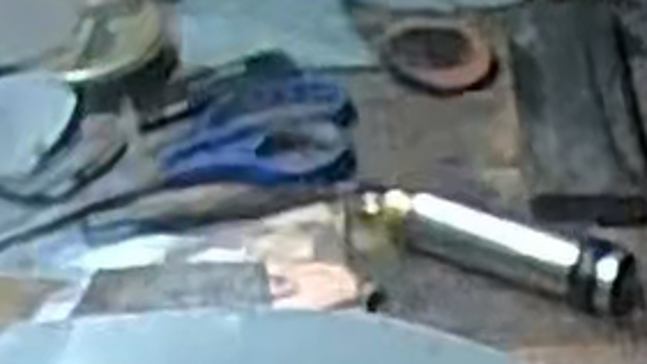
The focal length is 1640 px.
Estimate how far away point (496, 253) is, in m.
0.640
